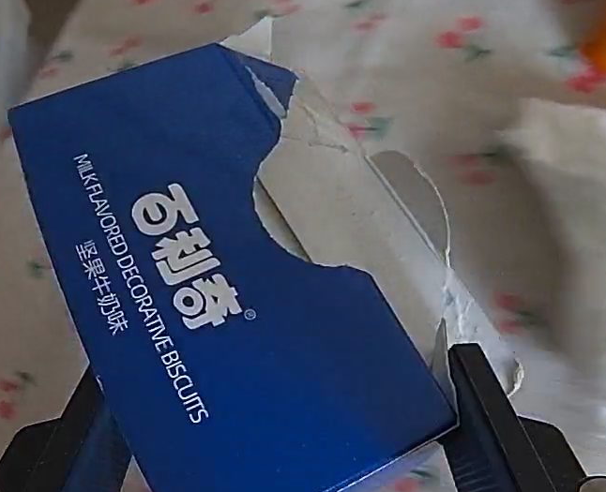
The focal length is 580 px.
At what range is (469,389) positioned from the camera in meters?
0.101

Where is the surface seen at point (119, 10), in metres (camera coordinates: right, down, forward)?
(-0.067, -0.085, 0.223)

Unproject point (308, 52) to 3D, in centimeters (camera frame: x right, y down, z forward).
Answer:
(0.2, -5.9, 19.5)

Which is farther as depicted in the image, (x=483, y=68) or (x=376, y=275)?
(x=483, y=68)

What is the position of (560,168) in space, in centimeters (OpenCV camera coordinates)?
(6.7, -1.9, 16.1)

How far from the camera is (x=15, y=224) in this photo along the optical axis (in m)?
0.205

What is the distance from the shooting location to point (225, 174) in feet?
0.376

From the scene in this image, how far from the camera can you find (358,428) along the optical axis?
3.90 inches

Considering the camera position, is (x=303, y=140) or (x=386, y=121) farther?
(x=386, y=121)

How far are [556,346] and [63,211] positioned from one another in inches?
4.59

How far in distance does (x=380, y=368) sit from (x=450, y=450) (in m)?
0.020

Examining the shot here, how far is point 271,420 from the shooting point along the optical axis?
3.87 inches

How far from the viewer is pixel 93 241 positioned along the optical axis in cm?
10.7

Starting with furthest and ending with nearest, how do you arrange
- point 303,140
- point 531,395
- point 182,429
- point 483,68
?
point 483,68 > point 531,395 > point 303,140 > point 182,429

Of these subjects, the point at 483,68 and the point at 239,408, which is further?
the point at 483,68

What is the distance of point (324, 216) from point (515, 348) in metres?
0.071

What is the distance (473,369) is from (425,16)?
4.89 inches

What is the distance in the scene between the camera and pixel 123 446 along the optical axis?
10.4cm

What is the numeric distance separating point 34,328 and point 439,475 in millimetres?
123

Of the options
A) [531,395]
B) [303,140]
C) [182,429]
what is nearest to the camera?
[182,429]

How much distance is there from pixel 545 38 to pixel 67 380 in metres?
0.171

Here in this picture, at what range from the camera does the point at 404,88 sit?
183 millimetres

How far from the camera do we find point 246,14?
0.206 meters
